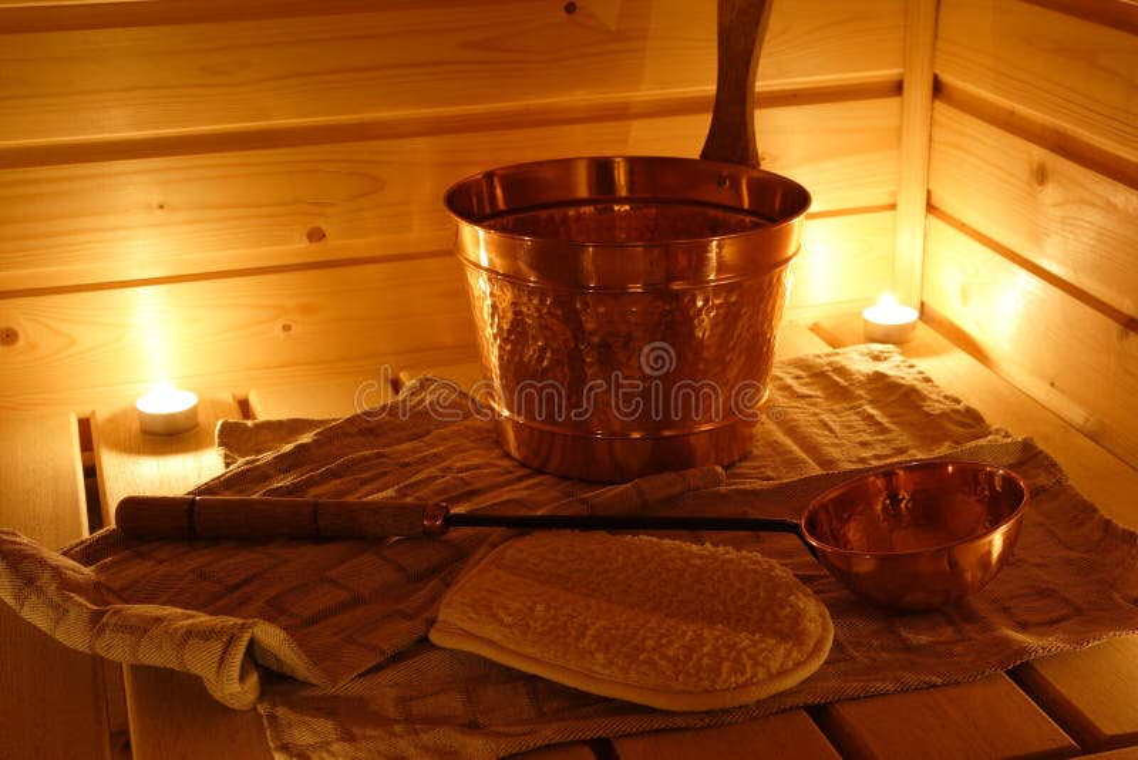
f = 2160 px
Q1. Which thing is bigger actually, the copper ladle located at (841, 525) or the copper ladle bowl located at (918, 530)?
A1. the copper ladle

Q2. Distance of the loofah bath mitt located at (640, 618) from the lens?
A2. about 0.974 meters

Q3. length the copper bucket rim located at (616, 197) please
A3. about 0.196 meters

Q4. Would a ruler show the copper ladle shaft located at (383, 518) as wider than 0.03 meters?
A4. no

